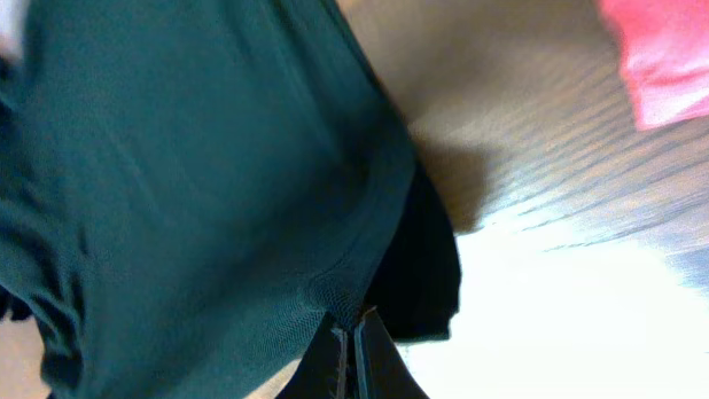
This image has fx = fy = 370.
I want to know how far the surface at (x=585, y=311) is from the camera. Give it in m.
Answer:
Around 0.188 m.
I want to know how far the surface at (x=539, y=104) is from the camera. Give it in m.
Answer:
Around 0.172 m.
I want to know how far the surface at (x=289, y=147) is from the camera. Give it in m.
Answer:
Around 0.228 m.
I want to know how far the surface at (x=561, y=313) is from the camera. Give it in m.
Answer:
Around 0.194 m.
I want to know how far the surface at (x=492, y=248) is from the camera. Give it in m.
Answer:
Around 0.201 m.
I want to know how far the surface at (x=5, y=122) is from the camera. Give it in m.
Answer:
Around 0.329 m.
